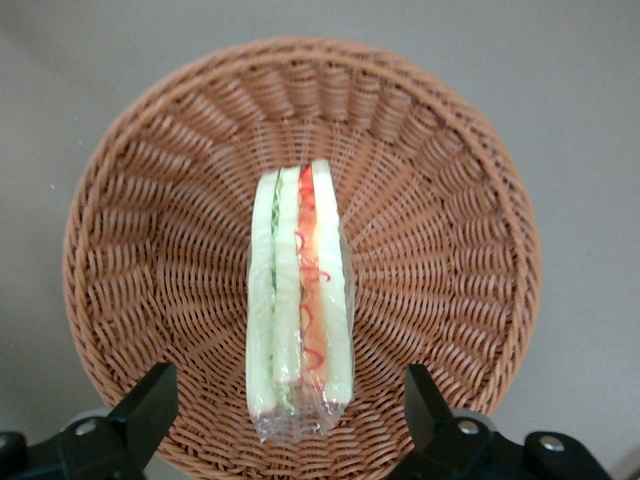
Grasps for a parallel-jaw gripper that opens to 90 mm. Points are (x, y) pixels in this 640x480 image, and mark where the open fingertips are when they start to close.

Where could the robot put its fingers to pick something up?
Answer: [[228, 294], [366, 281]]

